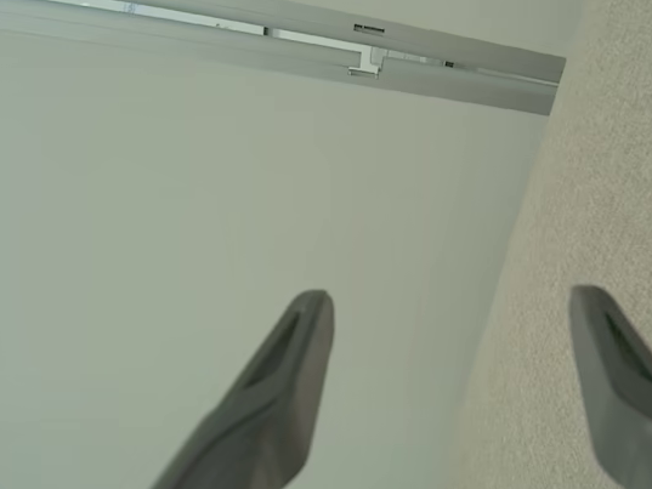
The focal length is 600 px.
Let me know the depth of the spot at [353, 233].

73.1 cm

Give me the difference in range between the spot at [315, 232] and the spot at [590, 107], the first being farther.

42.4 cm

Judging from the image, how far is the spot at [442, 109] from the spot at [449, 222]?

14.2 cm

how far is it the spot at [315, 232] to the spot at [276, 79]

18.2 cm

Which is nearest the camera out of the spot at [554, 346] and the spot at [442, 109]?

The spot at [554, 346]

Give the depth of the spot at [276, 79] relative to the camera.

64.8 cm

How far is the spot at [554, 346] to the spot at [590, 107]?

13.1 cm

